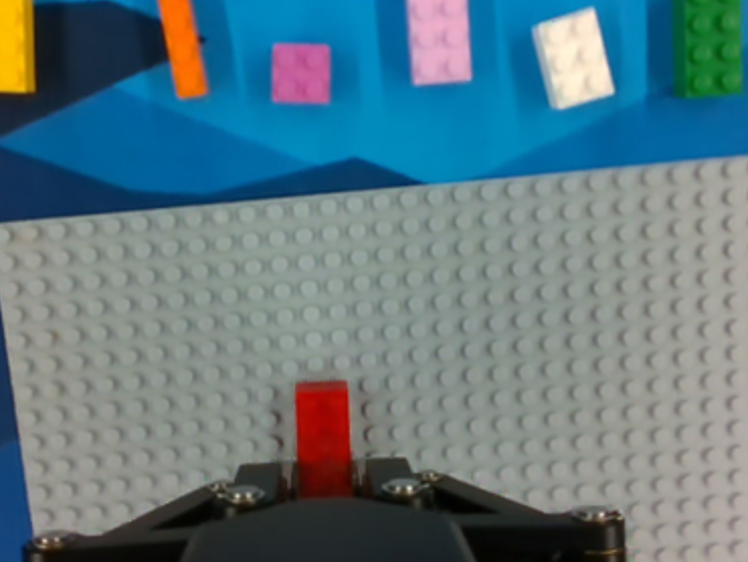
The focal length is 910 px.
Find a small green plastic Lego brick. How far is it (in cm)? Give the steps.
Location: (704, 1)
Edges: (674, 39), (740, 39)
Size in pixels = 740 - 674 = 66 px
Real size ~ 1.8 cm
Distance from the camera = focal length * real size / size in pixels = 910 * 1.8 / 66 = 24.8 cm
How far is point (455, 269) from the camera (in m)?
0.27
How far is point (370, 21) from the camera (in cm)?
26.4
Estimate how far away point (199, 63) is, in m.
0.26
